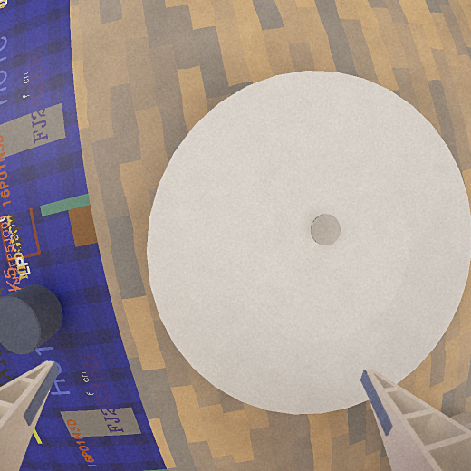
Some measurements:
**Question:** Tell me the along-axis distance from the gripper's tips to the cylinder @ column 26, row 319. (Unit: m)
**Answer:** About 0.063 m along the axis.

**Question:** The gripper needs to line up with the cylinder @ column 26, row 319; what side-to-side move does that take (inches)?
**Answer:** Looks like 4.1 in left.

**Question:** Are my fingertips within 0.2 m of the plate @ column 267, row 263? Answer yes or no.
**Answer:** Yes.

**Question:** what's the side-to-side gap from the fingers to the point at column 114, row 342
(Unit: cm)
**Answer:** Estimate: 6.3 cm left.

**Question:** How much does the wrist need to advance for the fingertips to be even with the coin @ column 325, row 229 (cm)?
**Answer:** It's 10.6 cm.

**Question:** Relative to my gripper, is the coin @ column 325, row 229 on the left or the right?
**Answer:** Going by the photo, right.

